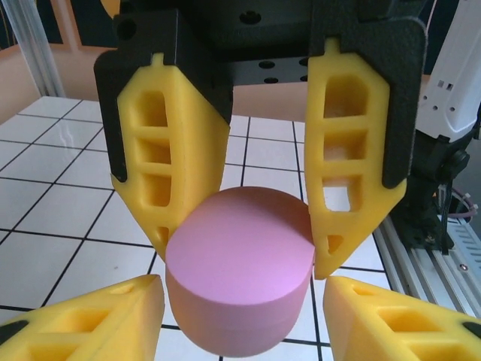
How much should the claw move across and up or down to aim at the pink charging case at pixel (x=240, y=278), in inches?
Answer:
0.0 in to the left / 0.8 in up
